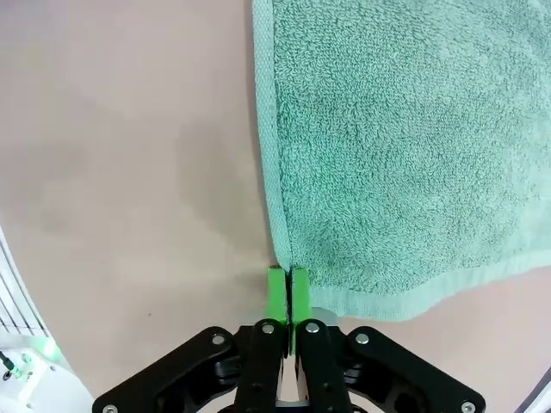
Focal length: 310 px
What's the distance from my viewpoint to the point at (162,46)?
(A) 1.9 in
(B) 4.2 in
B
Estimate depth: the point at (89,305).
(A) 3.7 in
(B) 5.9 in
B
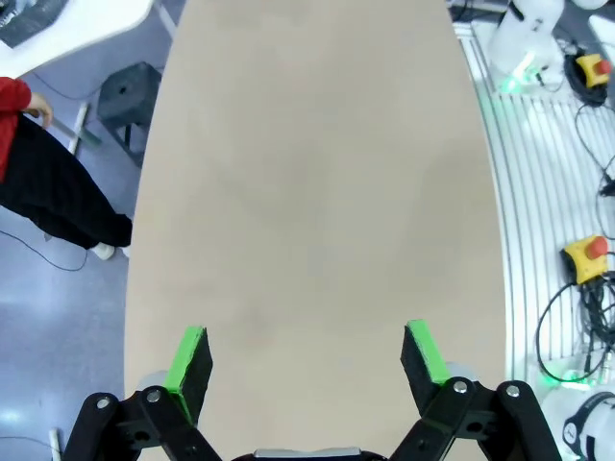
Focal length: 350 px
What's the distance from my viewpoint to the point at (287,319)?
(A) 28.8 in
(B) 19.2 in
B
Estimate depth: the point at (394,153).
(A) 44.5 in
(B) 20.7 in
B
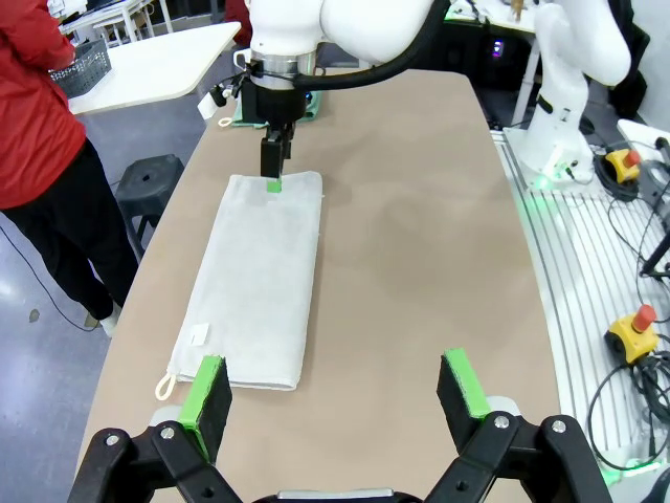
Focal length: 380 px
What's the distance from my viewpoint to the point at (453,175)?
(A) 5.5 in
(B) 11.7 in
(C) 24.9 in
C
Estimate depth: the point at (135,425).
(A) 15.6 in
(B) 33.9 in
A
